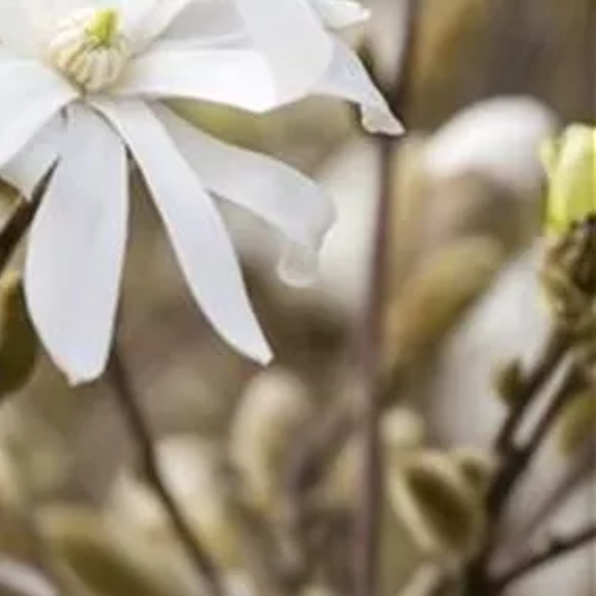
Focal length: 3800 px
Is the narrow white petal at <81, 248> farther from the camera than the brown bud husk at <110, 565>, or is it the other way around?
the brown bud husk
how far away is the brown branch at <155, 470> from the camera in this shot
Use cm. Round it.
68cm
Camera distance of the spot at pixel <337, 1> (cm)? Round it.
57cm
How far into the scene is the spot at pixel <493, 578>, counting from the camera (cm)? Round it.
65cm
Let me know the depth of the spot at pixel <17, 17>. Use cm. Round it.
59cm
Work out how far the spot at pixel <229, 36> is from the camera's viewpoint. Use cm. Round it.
58cm
